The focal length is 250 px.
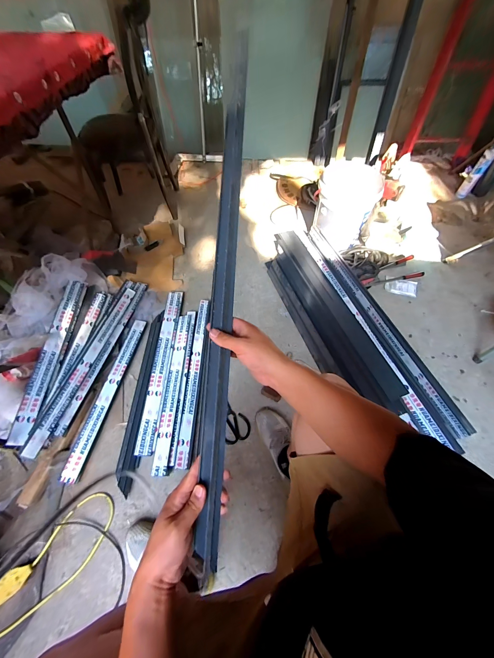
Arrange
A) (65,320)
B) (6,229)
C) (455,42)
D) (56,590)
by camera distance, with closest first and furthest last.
(56,590) < (65,320) < (6,229) < (455,42)

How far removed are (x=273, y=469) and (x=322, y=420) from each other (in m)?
0.619

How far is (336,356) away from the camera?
104.2 centimetres

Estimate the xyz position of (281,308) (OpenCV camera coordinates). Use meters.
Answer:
(0.172, -0.102, 1.273)

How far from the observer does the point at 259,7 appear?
5.566 ft

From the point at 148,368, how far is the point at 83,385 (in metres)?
0.241

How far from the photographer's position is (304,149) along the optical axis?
82.83 inches

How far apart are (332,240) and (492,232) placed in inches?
49.74

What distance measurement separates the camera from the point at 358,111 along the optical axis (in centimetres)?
186.7

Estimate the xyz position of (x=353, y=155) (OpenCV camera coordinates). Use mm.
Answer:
(853, -1388, 2035)

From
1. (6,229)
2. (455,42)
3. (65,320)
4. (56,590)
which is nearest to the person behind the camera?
(56,590)

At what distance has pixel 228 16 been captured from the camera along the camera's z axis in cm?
173.3

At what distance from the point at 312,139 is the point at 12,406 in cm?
255.2

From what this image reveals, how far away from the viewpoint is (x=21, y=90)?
611 millimetres

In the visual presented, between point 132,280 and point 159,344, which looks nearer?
point 159,344

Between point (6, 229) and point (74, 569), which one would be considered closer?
point (74, 569)

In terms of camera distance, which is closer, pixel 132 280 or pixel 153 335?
pixel 153 335

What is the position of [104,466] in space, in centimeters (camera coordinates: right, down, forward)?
(-50.7, 49.0, 90.8)

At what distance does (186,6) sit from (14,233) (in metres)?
1.753

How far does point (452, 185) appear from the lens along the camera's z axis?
1.964m

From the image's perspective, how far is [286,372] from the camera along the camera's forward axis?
414mm

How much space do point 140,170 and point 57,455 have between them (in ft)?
6.313

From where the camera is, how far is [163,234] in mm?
1526
